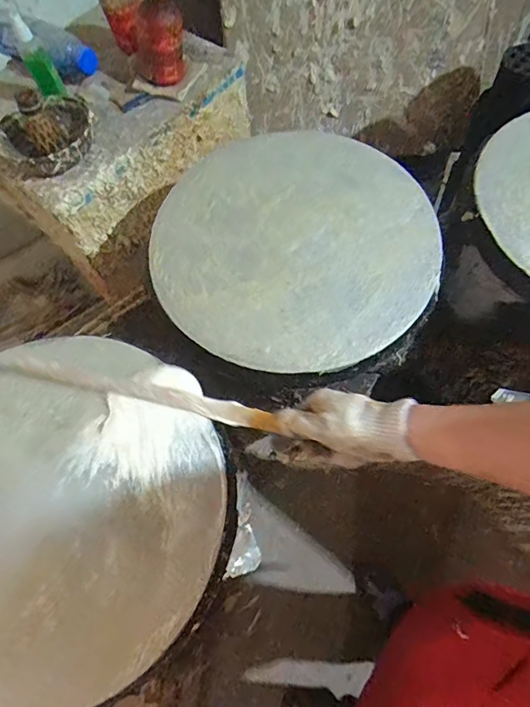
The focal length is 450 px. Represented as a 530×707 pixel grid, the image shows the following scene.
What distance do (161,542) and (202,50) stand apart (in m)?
0.805

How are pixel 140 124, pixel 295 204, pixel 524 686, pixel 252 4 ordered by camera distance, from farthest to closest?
pixel 252 4, pixel 140 124, pixel 295 204, pixel 524 686

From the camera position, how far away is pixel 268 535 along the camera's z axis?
4.221ft

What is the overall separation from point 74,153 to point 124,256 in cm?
20.7

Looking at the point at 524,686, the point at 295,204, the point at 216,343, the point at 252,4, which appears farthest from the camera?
the point at 252,4

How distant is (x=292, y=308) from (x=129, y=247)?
41.5 centimetres

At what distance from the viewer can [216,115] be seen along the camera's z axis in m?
0.821

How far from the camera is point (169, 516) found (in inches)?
18.41

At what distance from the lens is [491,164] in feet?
2.057

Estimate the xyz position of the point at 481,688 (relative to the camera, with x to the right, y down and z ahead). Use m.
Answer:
(0.205, 0.317, 0.424)

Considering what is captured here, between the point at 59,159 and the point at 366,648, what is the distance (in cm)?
127.6

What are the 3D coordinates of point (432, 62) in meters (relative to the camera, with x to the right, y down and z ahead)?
(0.409, -0.710, 1.092)

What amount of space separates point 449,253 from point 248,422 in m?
0.438

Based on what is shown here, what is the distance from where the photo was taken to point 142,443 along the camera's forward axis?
494mm

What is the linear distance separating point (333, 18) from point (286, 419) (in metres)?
1.042

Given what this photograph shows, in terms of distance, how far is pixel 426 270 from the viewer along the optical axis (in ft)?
1.923

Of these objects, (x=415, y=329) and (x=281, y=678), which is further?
(x=281, y=678)

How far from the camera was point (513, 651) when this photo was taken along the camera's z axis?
43.4 centimetres

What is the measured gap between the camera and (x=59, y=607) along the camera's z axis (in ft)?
1.429

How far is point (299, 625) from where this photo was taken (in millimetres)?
1180

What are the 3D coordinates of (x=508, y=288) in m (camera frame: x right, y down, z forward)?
(0.329, -0.087, 0.605)

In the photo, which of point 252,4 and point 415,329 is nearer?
point 415,329

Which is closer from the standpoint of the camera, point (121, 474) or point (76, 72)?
point (121, 474)
